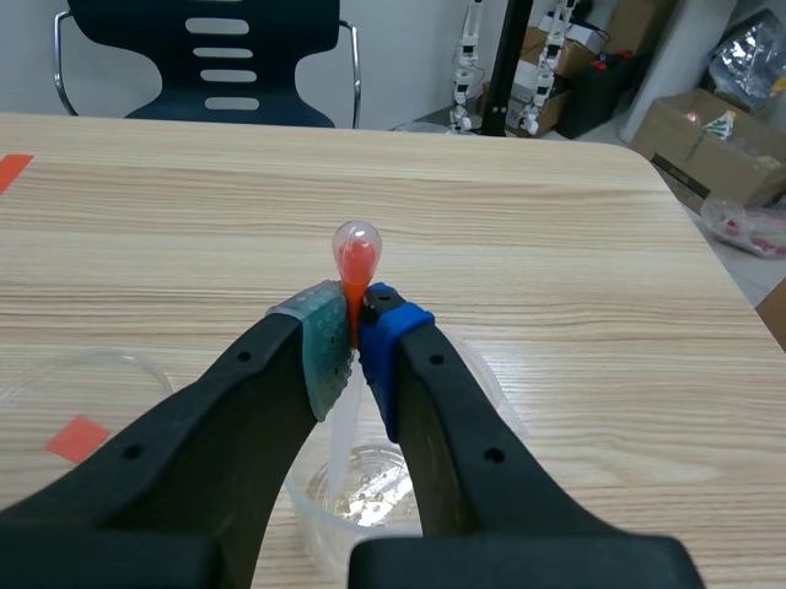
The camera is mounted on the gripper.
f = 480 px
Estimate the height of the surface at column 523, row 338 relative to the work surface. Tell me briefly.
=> Its height is 0 millimeters.
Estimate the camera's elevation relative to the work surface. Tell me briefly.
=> It's 232 millimeters up.
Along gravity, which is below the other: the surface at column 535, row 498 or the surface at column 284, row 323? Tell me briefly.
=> It's the surface at column 284, row 323.
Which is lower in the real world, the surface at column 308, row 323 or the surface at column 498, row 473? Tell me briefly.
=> The surface at column 308, row 323 is lower.
